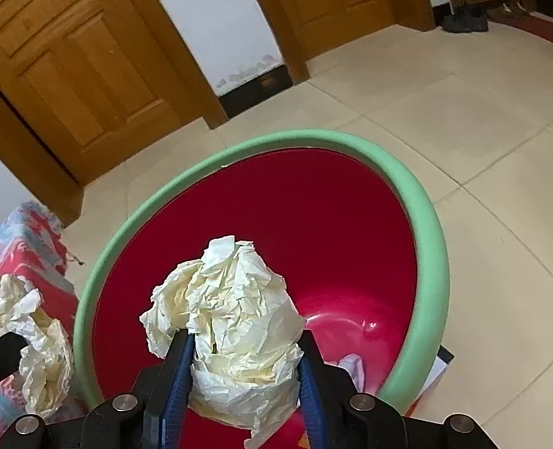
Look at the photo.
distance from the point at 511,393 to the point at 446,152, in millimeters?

705 mm

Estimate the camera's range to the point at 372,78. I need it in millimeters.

1340 mm

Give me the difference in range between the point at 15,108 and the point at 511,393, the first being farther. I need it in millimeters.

782 mm

